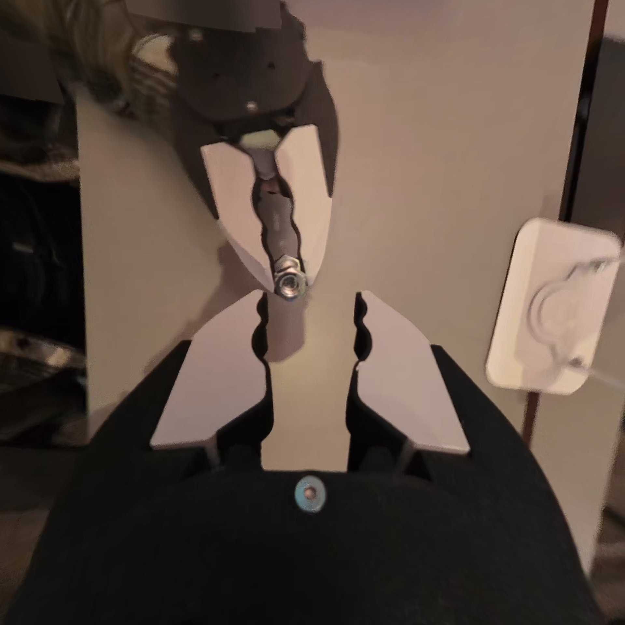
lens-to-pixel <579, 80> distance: 334 mm
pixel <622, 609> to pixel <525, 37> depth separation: 1232 mm
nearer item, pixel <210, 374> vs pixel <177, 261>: pixel <210, 374>
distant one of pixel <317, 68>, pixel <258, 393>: pixel <317, 68>
